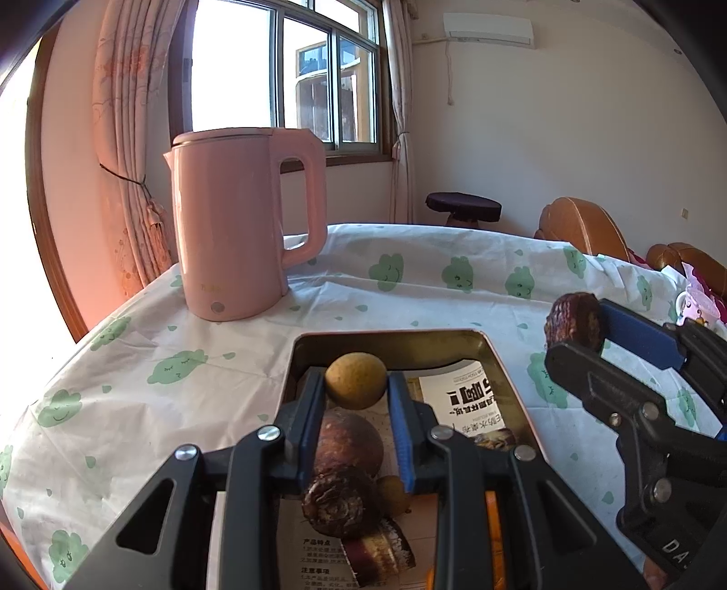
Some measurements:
If a radar at the camera scanned the scene, which of the small round yellow-brown fruit at pixel [357, 376] or the pink kettle would give the longer echo delay? The pink kettle.
In photo terms, if a rope tied to the pink kettle is pulled rightwards, does the pink kettle move away from the centre or toward the centre? Toward the centre.
Reading the photo as a north-up map, which of the pink kettle or the small round yellow-brown fruit at pixel [357, 376] would you reach first when walking in from its northern edge? The pink kettle.
For a close-range photo scan at the same distance, which of the small round yellow-brown fruit at pixel [357, 376] or the pink kettle would take fewer shots to cover completely? The small round yellow-brown fruit.
Suppose this photo were printed on window glass so it reads correctly from indoors. Seen from outdoors, is the small round yellow-brown fruit at pixel [357, 376] to the left or right of the pink kettle? Left.
Adding atmospheric haze in post, where far objects fade toward gray, which of the pink kettle or the small round yellow-brown fruit at pixel [357, 376] would keep more of its original color? The small round yellow-brown fruit.
